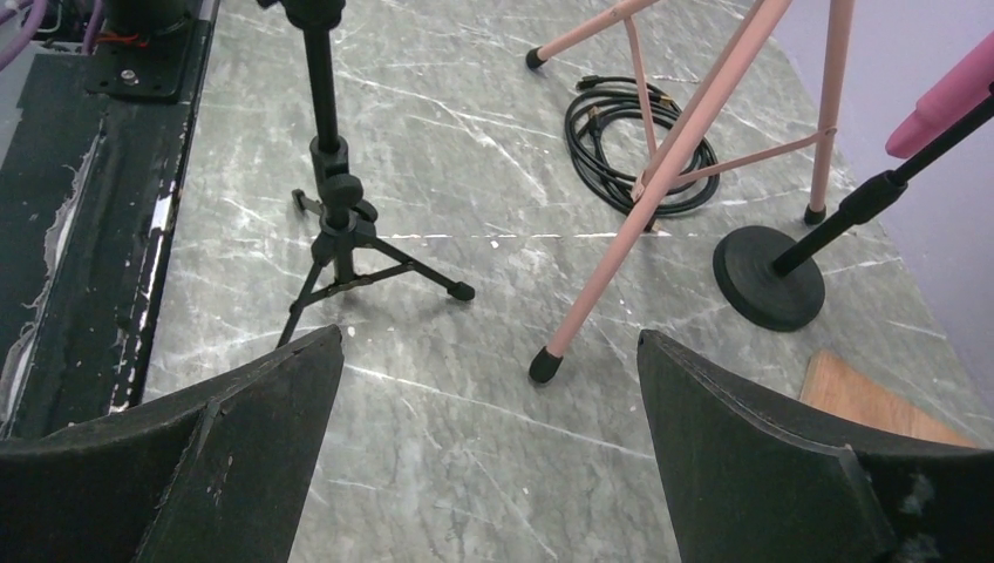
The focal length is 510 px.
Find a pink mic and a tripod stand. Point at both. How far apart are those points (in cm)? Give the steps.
Pink mic: at (958, 93), depth ≈ 32.9 cm
Tripod stand: at (356, 237), depth ≈ 32.9 cm
Gap across the image ≈ 40.3 cm
Depth gap = 32.9 - 32.9 = 0.0 cm
Straight-line distance = sqrt(gap across the image^2 + depth gap^2) = sqrt(40.3^2 + 0.0^2) = 40.3 cm
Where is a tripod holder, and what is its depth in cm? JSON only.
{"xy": [768, 275], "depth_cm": 47.2}
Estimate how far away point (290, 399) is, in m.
0.115
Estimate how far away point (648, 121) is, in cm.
45.6
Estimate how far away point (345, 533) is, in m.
0.320
